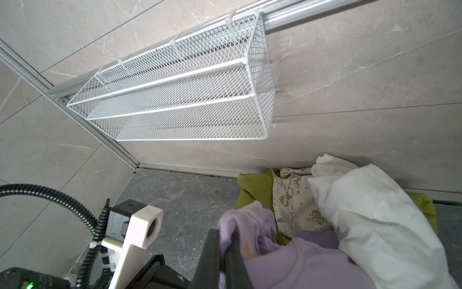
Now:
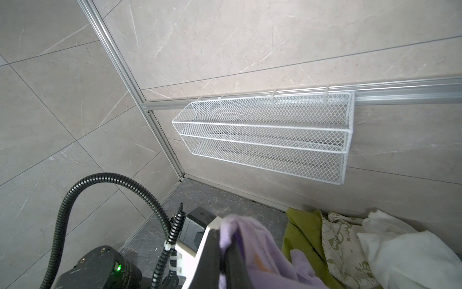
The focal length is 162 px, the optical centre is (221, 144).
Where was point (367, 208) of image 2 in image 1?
[315, 154]
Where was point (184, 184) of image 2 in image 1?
[138, 175]
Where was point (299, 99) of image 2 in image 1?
[207, 38]
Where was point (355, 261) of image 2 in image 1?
[305, 213]
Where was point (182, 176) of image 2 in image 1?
[137, 167]
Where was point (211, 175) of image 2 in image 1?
[164, 159]
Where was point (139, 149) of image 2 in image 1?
[66, 149]
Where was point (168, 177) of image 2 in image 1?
[118, 172]
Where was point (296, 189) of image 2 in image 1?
[246, 153]
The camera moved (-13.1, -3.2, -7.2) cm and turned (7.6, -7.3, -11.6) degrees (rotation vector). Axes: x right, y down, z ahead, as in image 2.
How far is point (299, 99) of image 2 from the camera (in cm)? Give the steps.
Match in image 1: (207, 38)
Lens distortion: small, but non-square pixels can throw off triangulation
Depth by eye ≈ 35.4 cm
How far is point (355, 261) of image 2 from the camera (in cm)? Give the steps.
Match in image 1: (305, 213)
Lens distortion: small, but non-square pixels can throw off triangulation
Depth by eye ≈ 40.9 cm
